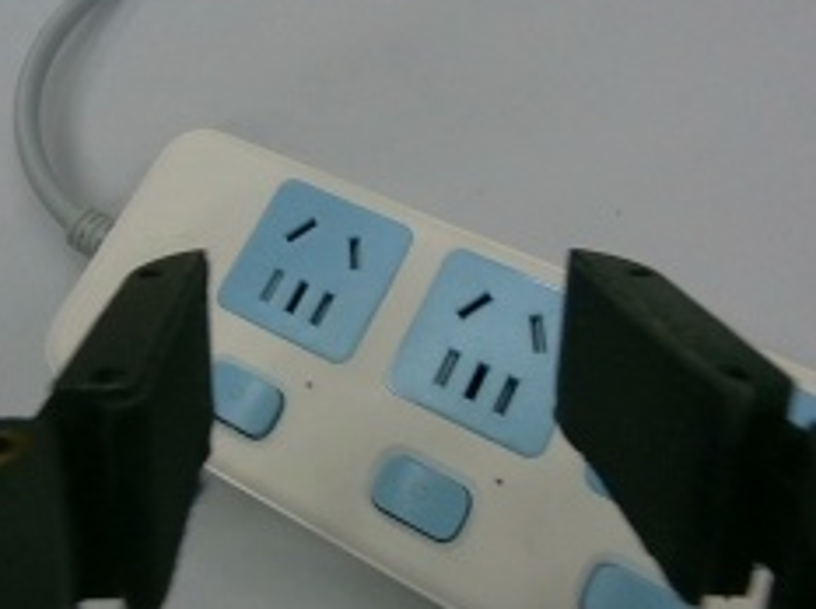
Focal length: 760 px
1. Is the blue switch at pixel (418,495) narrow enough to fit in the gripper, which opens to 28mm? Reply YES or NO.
YES.
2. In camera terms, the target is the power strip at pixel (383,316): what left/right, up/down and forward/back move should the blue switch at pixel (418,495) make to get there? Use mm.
Left: 6mm, then up: 33mm, then forward: 14mm.
